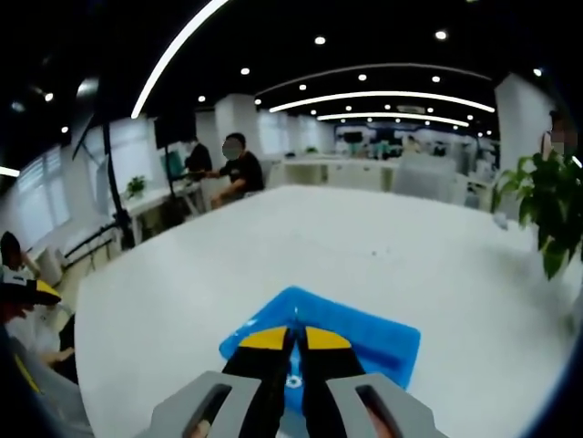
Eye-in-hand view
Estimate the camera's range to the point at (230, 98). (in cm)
around 276 centimetres

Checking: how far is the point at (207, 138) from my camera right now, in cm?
around 361 centimetres

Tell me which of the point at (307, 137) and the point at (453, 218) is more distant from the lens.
the point at (307, 137)

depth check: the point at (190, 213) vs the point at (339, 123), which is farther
the point at (339, 123)

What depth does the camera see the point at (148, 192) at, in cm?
around 239 centimetres

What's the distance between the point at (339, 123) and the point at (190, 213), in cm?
around 454 centimetres

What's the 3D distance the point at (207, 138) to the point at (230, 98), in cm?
around 120 centimetres

